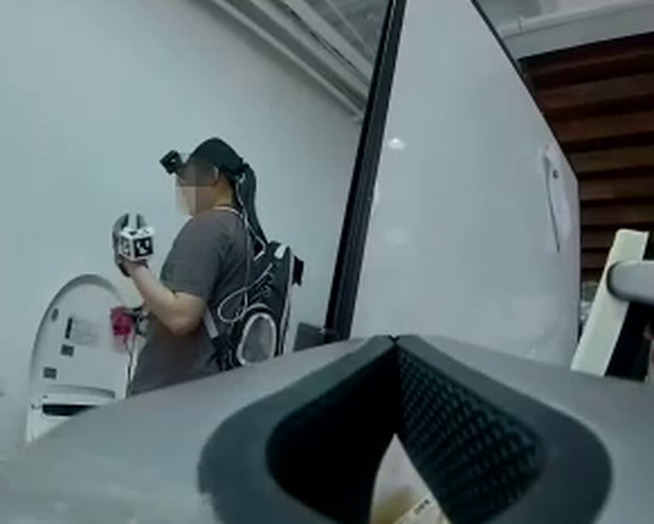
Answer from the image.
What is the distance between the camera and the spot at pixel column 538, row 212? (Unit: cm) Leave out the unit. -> 66.7
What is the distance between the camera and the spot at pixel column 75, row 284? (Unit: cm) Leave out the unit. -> 132.3
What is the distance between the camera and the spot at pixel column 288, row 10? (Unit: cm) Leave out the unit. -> 154.2
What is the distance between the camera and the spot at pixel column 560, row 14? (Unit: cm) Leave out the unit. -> 111.7
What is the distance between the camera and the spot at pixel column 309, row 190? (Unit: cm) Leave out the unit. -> 221.4
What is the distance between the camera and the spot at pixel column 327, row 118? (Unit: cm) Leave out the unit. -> 230.3
